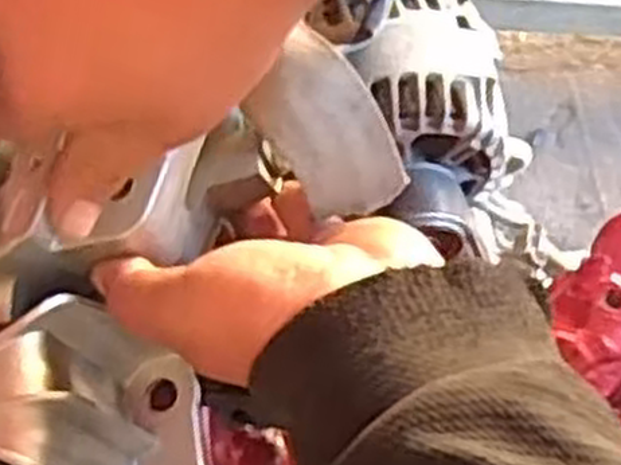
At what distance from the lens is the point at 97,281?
439 millimetres

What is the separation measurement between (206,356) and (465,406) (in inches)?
4.01

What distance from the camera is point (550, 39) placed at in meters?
1.689

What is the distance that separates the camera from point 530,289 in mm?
402

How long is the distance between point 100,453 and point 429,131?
8.75 inches

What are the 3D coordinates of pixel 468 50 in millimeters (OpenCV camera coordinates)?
(81, -94, 552)

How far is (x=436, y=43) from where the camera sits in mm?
545

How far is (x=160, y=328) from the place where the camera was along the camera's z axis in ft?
1.315

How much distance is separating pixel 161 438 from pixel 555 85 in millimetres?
1266

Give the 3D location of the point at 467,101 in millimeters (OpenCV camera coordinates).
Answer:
(79, -66, 542)

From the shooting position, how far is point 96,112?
34.8 centimetres

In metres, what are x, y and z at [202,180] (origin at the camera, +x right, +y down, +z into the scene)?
(-0.049, -0.023, 0.480)

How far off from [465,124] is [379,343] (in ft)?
0.689

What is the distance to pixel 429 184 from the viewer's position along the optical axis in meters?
0.546

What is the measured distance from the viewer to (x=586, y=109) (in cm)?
160.3

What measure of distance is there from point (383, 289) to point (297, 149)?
0.085m

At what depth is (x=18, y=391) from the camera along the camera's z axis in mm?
402

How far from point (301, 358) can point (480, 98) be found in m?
0.227
